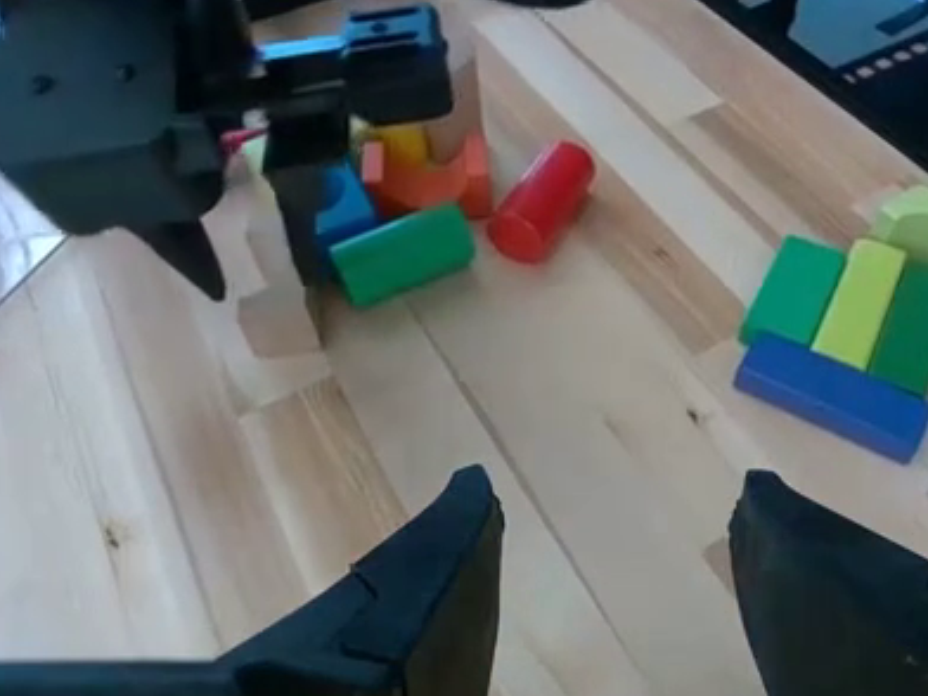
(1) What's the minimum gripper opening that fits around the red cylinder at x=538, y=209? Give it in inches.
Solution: 1.2 inches
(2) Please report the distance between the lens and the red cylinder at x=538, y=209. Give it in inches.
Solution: 14.0 inches
